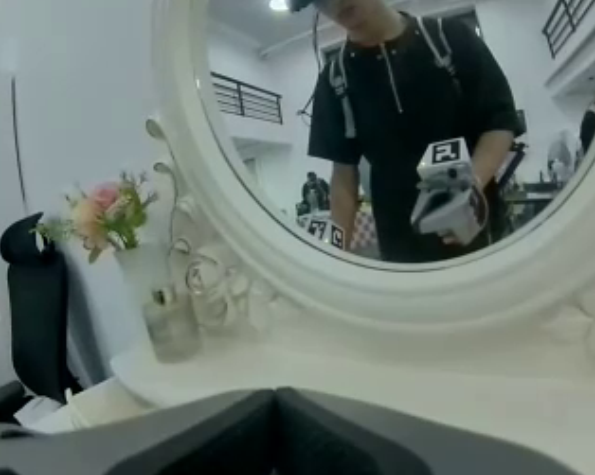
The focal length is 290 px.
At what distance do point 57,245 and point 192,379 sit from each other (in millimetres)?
822

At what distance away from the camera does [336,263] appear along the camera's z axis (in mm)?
283

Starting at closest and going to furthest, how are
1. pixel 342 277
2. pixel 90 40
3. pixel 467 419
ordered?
pixel 467 419 → pixel 342 277 → pixel 90 40

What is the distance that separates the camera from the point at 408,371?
0.836 ft

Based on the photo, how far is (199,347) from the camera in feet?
1.151

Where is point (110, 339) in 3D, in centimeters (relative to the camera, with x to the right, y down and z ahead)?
(-53.0, 29.3, 68.9)

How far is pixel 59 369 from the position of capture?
2.226 feet

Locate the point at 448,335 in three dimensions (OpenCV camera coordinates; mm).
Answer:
(131, 84, 227)

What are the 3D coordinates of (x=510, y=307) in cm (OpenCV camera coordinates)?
(16.9, 5.4, 19.7)

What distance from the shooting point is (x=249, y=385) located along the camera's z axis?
0.276m

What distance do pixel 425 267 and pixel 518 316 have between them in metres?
0.090

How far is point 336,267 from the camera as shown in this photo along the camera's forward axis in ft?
0.910

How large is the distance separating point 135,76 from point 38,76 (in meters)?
0.742

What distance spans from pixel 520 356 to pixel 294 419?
226mm

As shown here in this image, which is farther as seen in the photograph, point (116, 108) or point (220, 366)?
point (116, 108)

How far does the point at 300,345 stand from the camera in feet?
1.045

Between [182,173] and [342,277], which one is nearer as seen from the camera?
[342,277]

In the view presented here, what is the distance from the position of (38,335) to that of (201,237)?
880 mm

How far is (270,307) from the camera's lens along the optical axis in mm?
332

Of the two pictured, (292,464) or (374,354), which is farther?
(374,354)

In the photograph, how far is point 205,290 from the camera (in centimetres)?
35.4

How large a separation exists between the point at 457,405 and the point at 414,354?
61 mm

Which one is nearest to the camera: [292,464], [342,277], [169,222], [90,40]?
[292,464]
